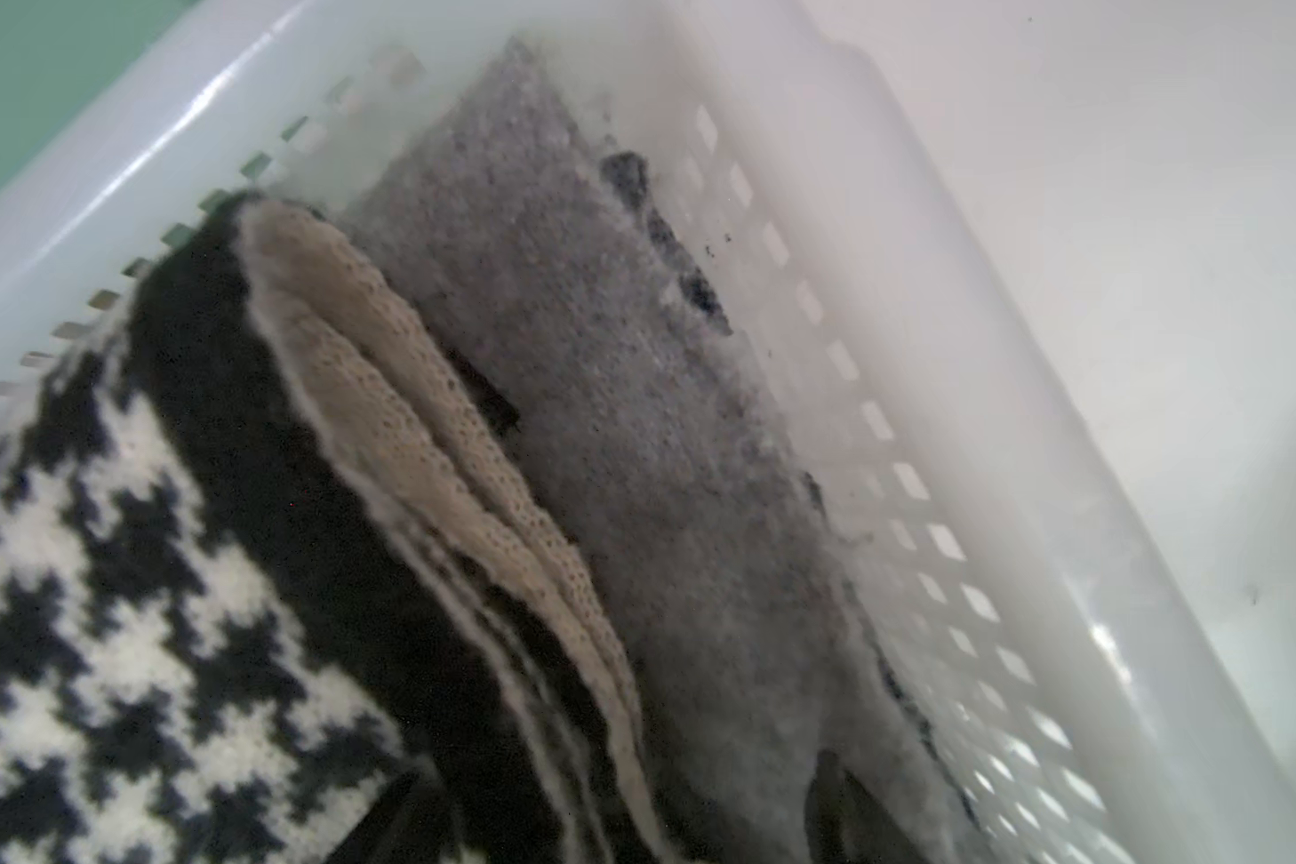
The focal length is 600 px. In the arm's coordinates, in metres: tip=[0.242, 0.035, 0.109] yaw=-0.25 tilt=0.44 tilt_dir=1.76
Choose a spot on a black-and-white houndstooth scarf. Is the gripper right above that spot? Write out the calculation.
Black-and-white houndstooth scarf: pixel (116, 689)
Spot straight below the gripper: (622, 801)
Gap right in the image ≈ -0.086 m
Gap up in the image ≈ 0.013 m
Image right, in the arm's axes = (cos(yaw), sin(yaw)) = (cos(-0.25), sin(-0.25)) = (0.969, -0.247)
Image up, in the arm's axes = (-sin(yaw), cos(yaw)) = (0.247, 0.969)
Move = gap right × image right + gap up × image up = -0.086 × (0.969, -0.247) + 0.013 × (0.247, 0.969) = (-0.080, 0.034) m
Target = tip + move = (0.242, 0.035) + (-0.080, 0.034) = (0.162, 0.069) m
Length of the move = √((-0.080)² + 0.034²) = 0.087 m
Lined up (within 0.02 m)? 0.087 ≥ 0.02, so no
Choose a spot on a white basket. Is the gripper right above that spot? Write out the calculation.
White basket: pixel (1107, 756)
Spot straight below the gripper: (622, 801)
Gap right in the image ≈ 0.065 m
Gap up in the image ≈ 0.016 m
Image right, in the arm's axes = (cos(yaw), sin(yaw)) = (cos(-0.25), sin(-0.25)) = (0.969, -0.247)
Image up, in the arm's axes = (-sin(yaw), cos(yaw)) = (0.247, 0.969)
Move = gap right × image right + gap up × image up = 0.065 × (0.969, -0.247) + 0.016 × (0.247, 0.969) = (0.067, -0.001) m
Target = tip + move = (0.242, 0.035) + (0.067, -0.001) = (0.309, 0.034) m
Length of the move = √(0.067² + (-0.001)²) = 0.067 m
Lined up (within 0.02 m)? 0.067 ≥ 0.02, so no
